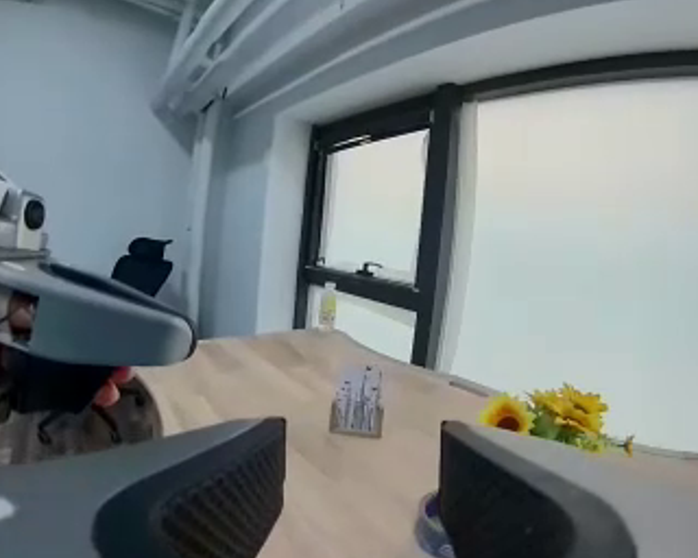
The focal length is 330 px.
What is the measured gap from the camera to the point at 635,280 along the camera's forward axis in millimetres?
775

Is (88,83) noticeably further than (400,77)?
Yes

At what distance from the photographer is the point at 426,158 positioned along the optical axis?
1.236 meters

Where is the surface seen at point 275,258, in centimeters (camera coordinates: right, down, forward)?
(-41.2, -11.5, 182.5)

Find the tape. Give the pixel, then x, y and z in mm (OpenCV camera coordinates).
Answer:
(430, 530), at (95, 305, 338)

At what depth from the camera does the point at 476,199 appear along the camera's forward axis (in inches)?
46.61

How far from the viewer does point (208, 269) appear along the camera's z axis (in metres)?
2.234

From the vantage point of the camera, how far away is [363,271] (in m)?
1.642

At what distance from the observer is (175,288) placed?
2237mm

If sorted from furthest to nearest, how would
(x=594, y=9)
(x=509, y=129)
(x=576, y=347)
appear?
(x=509, y=129)
(x=576, y=347)
(x=594, y=9)

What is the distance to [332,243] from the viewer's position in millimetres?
1834

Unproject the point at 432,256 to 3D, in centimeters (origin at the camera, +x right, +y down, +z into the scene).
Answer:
(32.3, -8.7, 123.1)

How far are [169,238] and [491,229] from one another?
6.958 feet

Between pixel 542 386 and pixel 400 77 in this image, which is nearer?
pixel 542 386

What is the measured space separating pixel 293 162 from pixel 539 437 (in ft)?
5.733

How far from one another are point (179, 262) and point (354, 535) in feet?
7.527

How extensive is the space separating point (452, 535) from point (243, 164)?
2.165 m

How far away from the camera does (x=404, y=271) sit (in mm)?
1460
